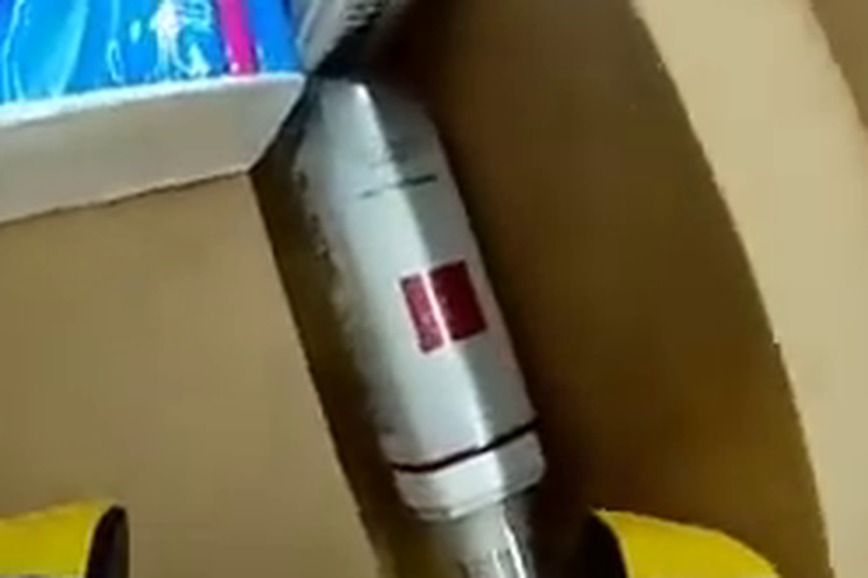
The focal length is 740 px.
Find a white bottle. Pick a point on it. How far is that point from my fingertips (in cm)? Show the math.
Where the fingertips would meet: pixel (390, 493), depth ≈ 12.8 cm
White bottle: pixel (421, 313), depth ≈ 14.0 cm
Ahead = object depth - fingertip depth = 14.0 - 12.8 = 1.2 cm
Right of the fingertips ≈ 0.7 cm
Down from the fingertips ≈ -3.2 cm
Total distance = sqrt(ahead^2 + right^2 + down^2) = sqrt(1.2^2 + 0.7^2 + (-3.2)^2) = 3.5 cm
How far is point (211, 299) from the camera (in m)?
0.159
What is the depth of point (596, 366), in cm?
12.4
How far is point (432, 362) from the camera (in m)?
0.138
